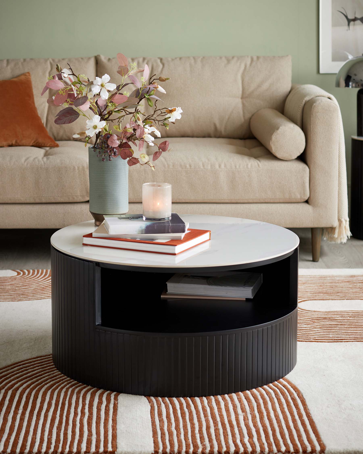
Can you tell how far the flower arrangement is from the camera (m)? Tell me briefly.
Looks like 2.36 meters.
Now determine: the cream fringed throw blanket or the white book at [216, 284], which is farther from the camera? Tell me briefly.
I think the cream fringed throw blanket.
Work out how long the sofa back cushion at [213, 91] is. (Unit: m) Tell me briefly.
0.94 meters end to end.
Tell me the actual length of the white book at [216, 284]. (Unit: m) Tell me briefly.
My estimate is 0.29 meters.
